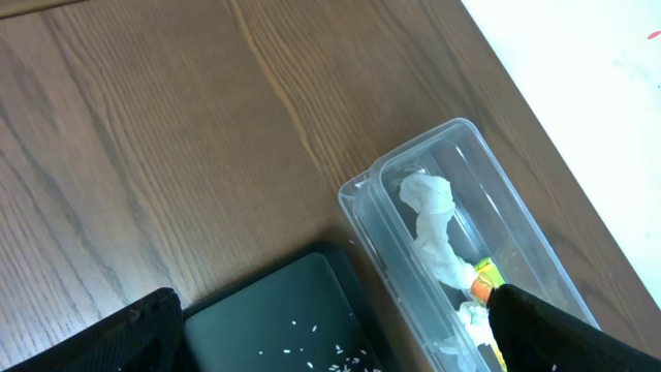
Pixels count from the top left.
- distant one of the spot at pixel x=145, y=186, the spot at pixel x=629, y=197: The spot at pixel x=629, y=197
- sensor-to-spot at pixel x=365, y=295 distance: 37.4 cm
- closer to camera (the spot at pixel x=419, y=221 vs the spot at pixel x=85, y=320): The spot at pixel x=85, y=320
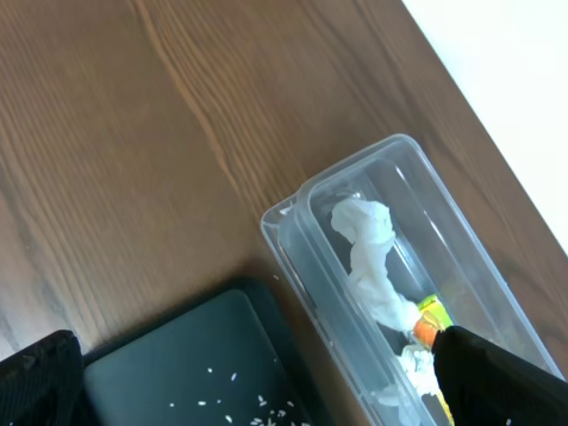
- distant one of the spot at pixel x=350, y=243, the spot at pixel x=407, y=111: The spot at pixel x=407, y=111
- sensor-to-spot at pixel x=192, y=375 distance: 33.6 cm
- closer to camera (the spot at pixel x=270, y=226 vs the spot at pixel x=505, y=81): The spot at pixel x=270, y=226
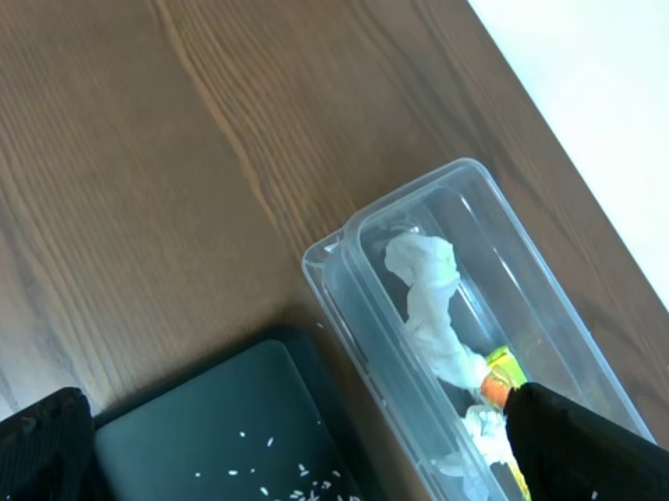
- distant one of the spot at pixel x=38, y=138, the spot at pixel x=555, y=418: The spot at pixel x=38, y=138
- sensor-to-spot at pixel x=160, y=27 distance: 40.8 cm
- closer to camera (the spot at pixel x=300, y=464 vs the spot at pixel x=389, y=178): The spot at pixel x=300, y=464
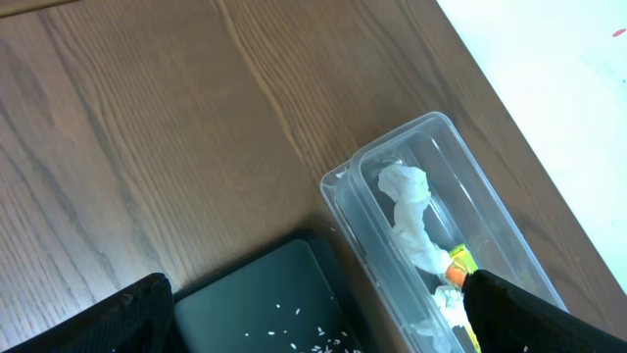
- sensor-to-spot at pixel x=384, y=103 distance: 45.9 cm
